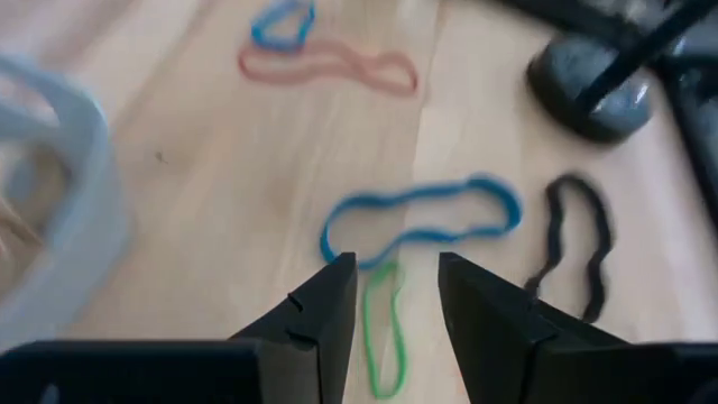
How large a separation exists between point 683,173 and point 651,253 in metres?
0.134

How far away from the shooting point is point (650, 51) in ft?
1.114

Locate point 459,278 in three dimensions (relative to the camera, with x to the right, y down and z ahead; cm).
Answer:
(2.4, 1.8, 8.8)

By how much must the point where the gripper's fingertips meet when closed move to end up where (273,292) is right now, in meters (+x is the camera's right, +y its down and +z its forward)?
(-0.060, 0.031, 0.095)

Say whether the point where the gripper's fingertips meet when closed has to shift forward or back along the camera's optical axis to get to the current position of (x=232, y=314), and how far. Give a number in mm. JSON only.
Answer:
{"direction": "forward", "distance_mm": 84}

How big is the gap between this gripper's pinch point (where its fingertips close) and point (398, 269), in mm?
126

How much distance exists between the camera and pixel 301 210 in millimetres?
233

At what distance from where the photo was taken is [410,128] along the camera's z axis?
0.968 feet

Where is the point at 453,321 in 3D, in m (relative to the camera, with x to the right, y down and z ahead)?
(0.024, 0.030, 0.093)

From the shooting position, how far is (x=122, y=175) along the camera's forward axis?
0.695 ft

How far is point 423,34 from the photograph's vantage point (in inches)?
14.32

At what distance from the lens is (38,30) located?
242 millimetres

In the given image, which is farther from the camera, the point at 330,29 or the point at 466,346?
the point at 330,29

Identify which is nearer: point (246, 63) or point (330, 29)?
point (246, 63)

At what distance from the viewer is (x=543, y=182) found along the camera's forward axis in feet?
1.014

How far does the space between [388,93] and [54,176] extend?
0.759ft

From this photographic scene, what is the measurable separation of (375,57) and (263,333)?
307 mm

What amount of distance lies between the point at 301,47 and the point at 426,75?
11.5 cm

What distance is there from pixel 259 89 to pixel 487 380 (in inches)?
9.93

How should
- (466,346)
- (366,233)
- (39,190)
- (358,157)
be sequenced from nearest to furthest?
(466,346) < (39,190) < (366,233) < (358,157)

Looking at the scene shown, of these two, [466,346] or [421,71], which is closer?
[466,346]

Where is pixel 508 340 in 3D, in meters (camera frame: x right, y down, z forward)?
(0.027, 0.025, 0.066)

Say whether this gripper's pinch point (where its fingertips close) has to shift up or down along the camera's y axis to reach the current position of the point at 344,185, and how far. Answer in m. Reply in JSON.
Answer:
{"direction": "up", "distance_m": 0.031}

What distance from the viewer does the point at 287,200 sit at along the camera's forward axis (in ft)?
0.768

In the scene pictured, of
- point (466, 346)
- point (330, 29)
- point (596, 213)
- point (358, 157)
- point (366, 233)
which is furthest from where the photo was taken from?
point (330, 29)

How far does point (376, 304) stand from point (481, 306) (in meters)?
0.146

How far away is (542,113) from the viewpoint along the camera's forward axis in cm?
35.5
